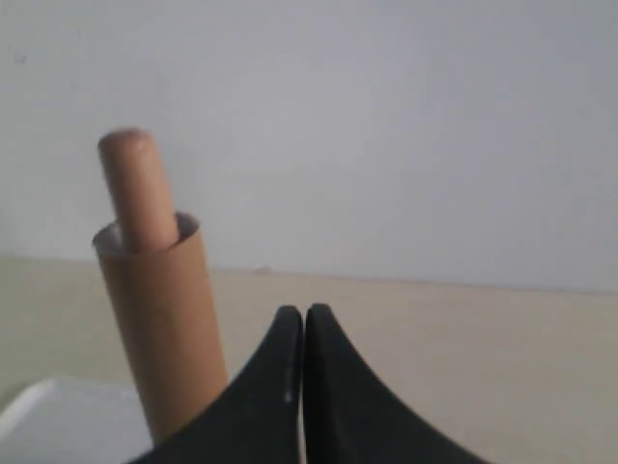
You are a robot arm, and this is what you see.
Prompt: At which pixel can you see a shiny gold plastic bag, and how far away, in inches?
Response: This photo doesn't show any shiny gold plastic bag.

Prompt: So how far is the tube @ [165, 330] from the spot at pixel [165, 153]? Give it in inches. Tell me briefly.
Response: Somewhere around 17.1 inches.

